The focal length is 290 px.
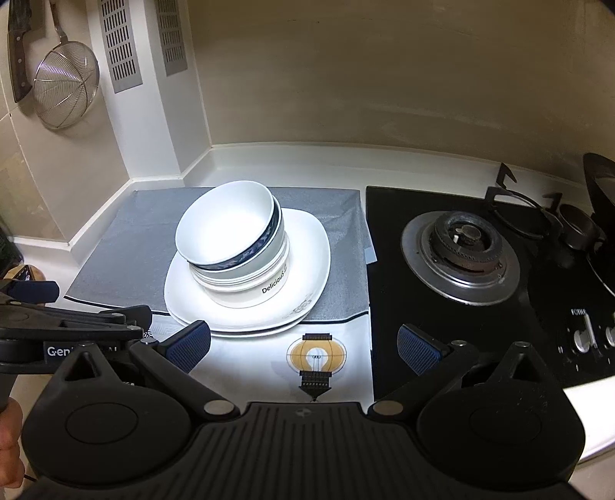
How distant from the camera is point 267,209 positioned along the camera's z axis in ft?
1.013

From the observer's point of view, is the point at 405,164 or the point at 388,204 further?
the point at 405,164

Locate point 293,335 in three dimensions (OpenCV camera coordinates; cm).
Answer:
(-1.7, 8.6, 31.7)

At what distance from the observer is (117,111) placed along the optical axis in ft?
1.479

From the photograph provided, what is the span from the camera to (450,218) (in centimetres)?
39.6

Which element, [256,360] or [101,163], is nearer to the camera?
[256,360]

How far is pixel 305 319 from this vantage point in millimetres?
330

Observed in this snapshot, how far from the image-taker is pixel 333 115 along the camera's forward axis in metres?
0.566

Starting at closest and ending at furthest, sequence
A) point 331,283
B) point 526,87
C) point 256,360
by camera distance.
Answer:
1. point 256,360
2. point 331,283
3. point 526,87

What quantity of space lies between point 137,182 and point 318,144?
1.404 feet

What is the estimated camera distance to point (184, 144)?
546 millimetres

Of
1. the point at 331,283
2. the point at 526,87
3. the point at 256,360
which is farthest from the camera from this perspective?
the point at 526,87

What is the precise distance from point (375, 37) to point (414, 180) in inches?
12.56

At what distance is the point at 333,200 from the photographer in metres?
0.490

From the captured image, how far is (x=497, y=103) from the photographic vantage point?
0.467m

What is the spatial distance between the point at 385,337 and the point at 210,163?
0.573 m

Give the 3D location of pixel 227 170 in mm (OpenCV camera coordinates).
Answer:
(-196, -215, 654)

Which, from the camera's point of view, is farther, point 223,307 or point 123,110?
point 123,110

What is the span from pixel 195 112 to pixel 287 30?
0.275 m

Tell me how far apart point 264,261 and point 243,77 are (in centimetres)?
46.6

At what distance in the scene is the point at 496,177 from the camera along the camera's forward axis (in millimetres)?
544

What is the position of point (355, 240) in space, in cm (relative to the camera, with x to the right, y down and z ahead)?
(6.9, -2.8, 41.1)

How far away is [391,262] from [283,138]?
0.406m
